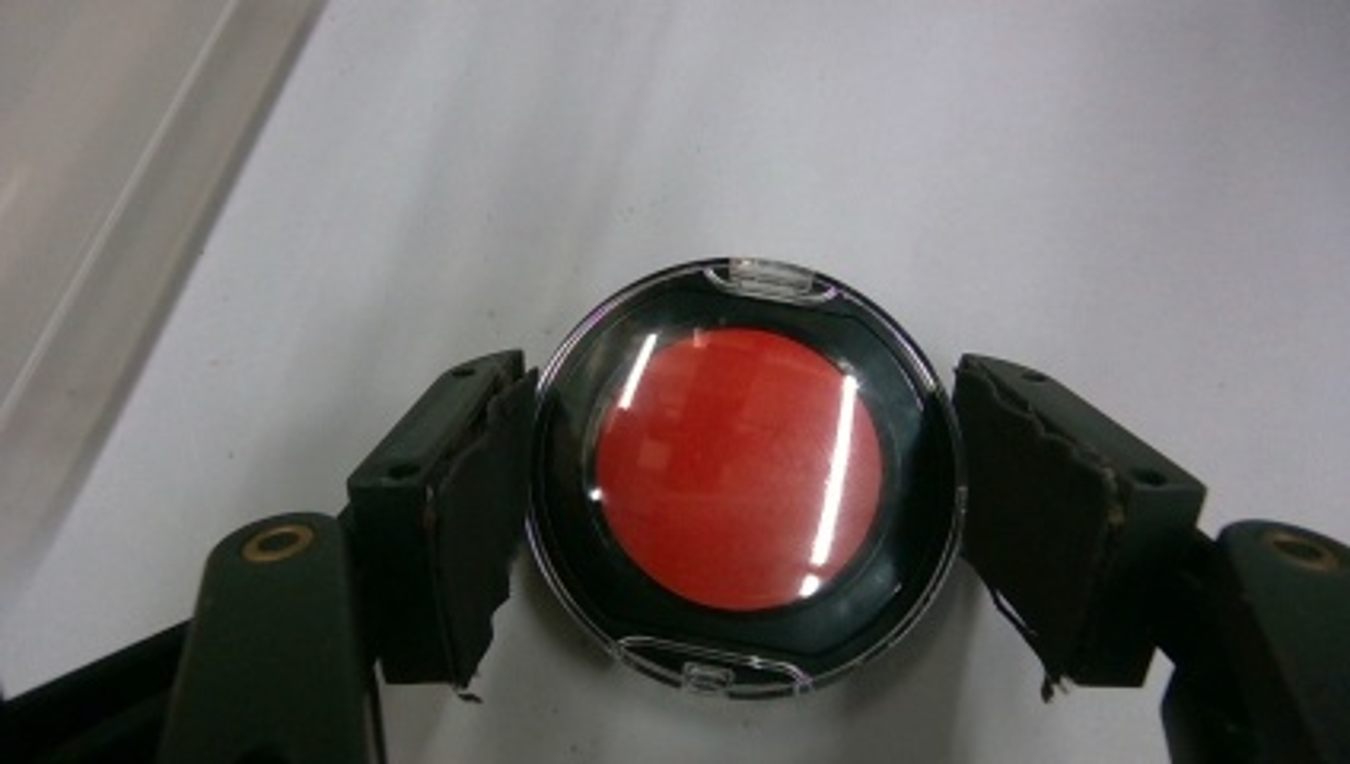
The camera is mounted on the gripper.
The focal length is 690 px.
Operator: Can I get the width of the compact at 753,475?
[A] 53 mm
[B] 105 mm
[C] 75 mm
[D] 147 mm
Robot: A
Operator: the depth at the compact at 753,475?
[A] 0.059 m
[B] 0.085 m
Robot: B
